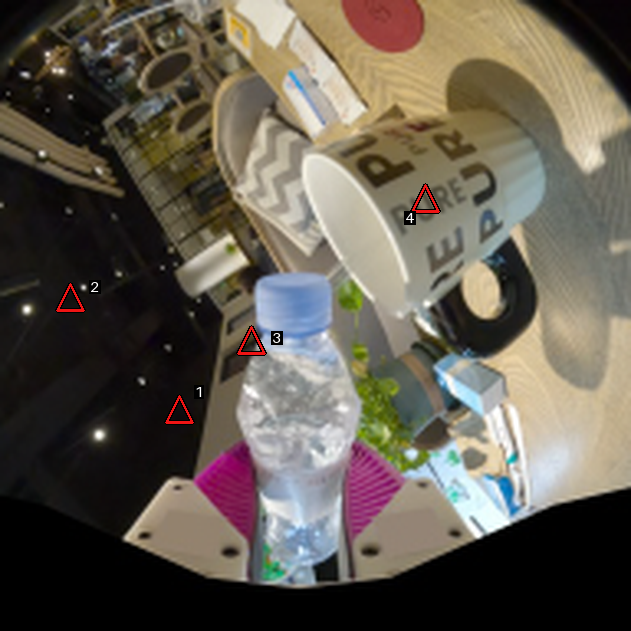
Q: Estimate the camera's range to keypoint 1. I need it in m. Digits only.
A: 3.42
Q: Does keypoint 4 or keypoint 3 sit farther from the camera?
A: keypoint 3
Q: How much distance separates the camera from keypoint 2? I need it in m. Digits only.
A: 2.42
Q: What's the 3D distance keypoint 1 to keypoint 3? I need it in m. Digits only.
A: 1.65
